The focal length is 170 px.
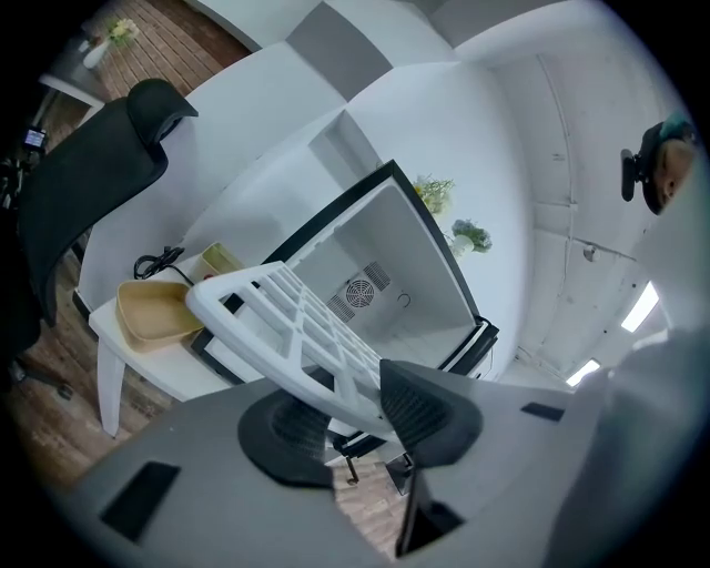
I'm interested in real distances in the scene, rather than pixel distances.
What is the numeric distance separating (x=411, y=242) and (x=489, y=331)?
0.268 meters

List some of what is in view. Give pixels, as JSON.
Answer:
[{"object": "shelf", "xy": [291, 323]}, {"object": "low white table", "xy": [144, 355]}]

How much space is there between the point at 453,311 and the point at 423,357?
0.132 metres

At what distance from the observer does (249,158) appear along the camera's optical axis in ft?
1.236

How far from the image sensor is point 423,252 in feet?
0.995

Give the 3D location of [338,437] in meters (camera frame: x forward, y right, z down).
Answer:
(0.303, -0.039, 0.361)

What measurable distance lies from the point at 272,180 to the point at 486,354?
33.93 inches

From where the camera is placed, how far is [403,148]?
55.3 centimetres

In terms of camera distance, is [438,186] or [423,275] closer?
[438,186]

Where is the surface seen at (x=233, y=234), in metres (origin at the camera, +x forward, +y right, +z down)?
(0.553, -0.473, -0.184)

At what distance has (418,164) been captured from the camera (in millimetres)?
594

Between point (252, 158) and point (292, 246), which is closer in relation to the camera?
point (292, 246)

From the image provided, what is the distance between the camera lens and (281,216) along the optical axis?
23.59 inches

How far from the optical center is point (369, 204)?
31.4 cm

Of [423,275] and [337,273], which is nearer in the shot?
[423,275]

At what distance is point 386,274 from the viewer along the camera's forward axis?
1.544ft

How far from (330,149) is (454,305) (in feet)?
2.380

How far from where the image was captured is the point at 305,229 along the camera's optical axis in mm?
210
